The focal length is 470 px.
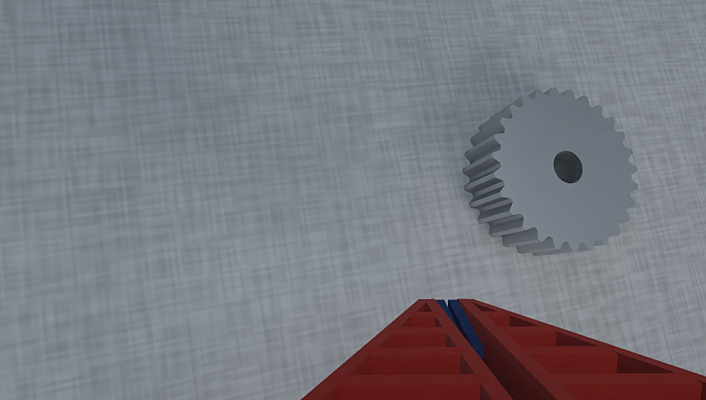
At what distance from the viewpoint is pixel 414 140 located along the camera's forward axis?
0.493ft

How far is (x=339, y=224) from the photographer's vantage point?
139mm

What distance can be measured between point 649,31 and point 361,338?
16.5 centimetres

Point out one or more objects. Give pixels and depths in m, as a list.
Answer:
- gear (531, 183): 0.137 m

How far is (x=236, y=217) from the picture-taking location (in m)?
0.13

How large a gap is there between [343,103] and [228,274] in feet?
0.20

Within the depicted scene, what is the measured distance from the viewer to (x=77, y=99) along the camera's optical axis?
0.416ft

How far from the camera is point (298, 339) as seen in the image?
13.0 cm

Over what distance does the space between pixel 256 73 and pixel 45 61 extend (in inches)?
2.21

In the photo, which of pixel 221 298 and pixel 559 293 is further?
pixel 559 293

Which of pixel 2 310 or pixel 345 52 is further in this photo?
pixel 345 52

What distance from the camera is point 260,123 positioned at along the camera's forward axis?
0.14 m

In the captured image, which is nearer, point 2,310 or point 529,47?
point 2,310

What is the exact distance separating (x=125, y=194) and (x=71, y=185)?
13mm

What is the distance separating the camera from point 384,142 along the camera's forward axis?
5.80 inches

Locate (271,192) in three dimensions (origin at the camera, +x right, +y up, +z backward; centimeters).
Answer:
(-2.4, 0.2, -13.5)

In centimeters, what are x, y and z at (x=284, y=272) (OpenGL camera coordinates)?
(-1.9, -2.0, -13.2)

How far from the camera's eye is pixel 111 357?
117 mm
